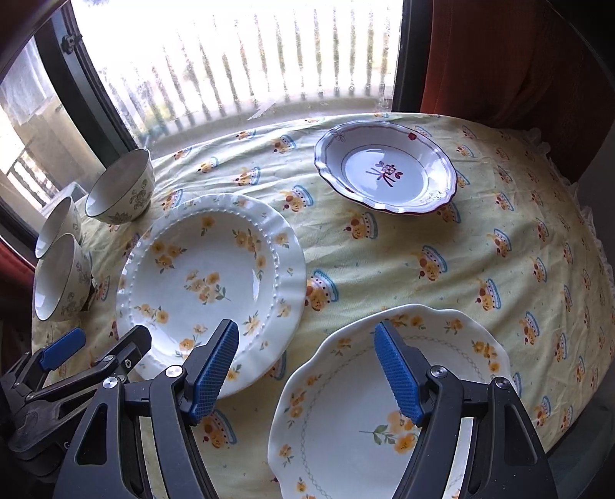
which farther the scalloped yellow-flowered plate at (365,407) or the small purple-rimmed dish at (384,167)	the small purple-rimmed dish
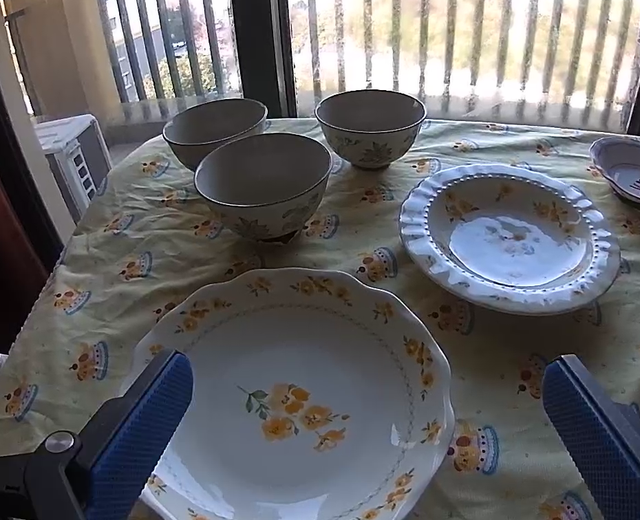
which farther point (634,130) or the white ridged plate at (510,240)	point (634,130)
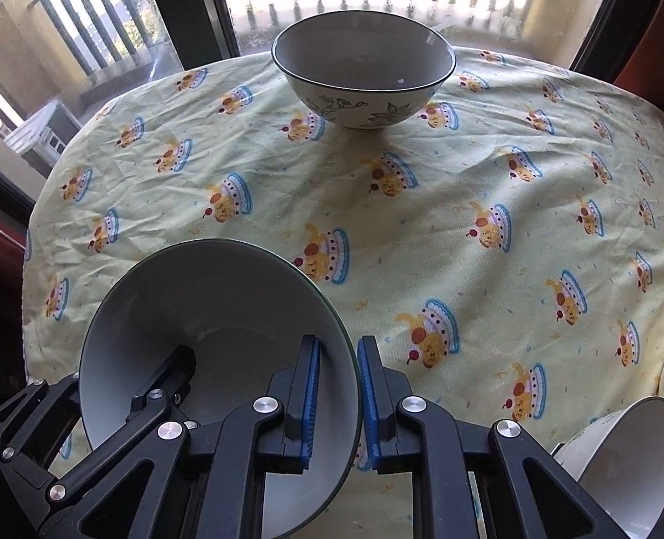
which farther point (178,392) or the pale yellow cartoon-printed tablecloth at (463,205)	the pale yellow cartoon-printed tablecloth at (463,205)
